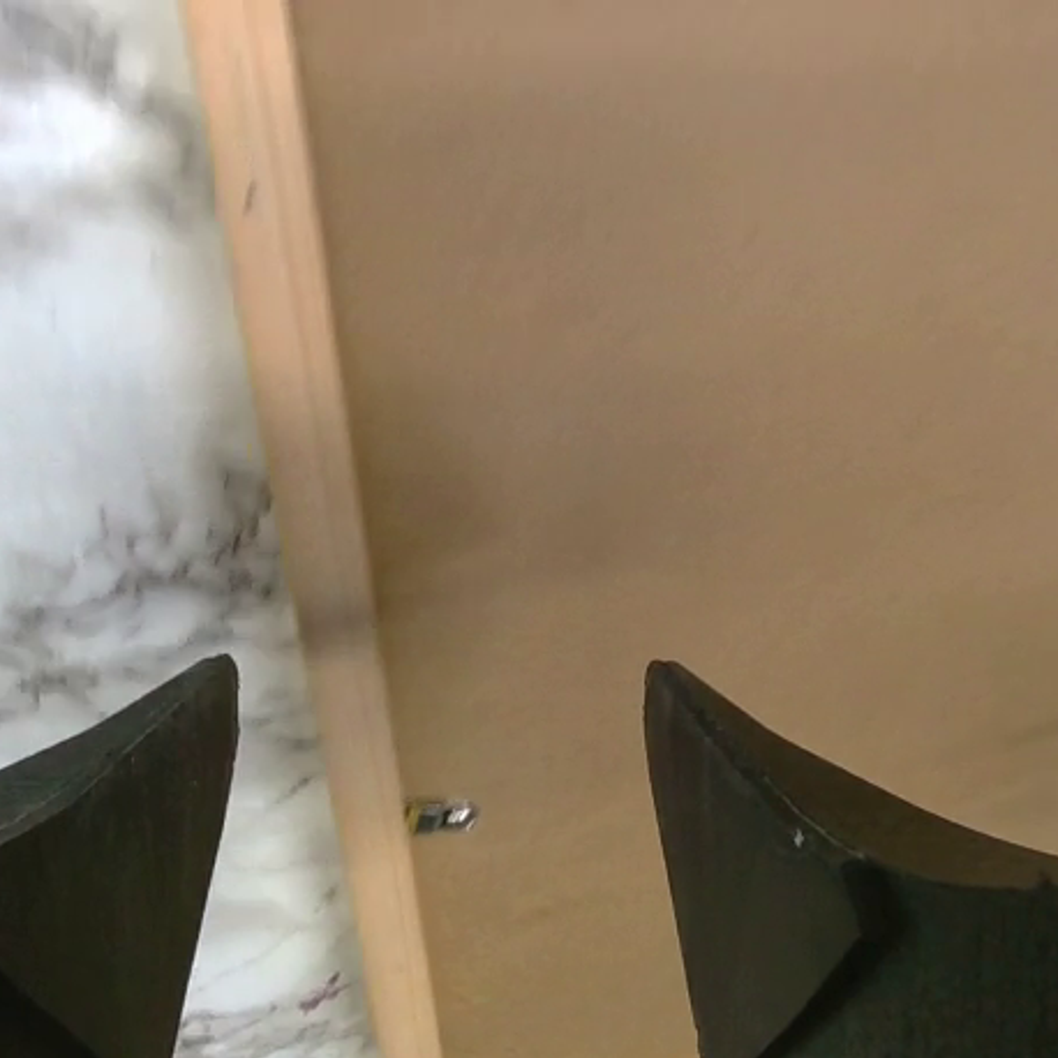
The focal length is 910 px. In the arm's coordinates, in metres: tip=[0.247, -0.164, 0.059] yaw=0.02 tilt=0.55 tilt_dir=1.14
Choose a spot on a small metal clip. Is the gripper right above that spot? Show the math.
Small metal clip: pixel (430, 814)
Going straight down, the gripper lands at: (394, 581)
Gap right in the picture ≈ 0.006 m
Gap up in the picture ≈ -0.056 m
Picture right, in the arm's axes = (cos(yaw), sin(yaw)) = (cos(0.02), sin(0.02)) = (1.000, 0.020)
Picture up, in the arm's axes = (-sin(yaw), cos(yaw)) = (-0.020, 1.000)
Move = gap right × picture right + gap up × picture up = 0.006 × (1.000, 0.020) + (-0.056) × (-0.020, 1.000) = (0.007, -0.056) m
New position = tip + move = (0.247, -0.164) + (0.007, -0.056) = (0.254, -0.220) m
Length of the move = √(0.007² + (-0.056)²) = 0.056 m
Lined up (within 0.02 m)? 0.056 ≥ 0.02, so no
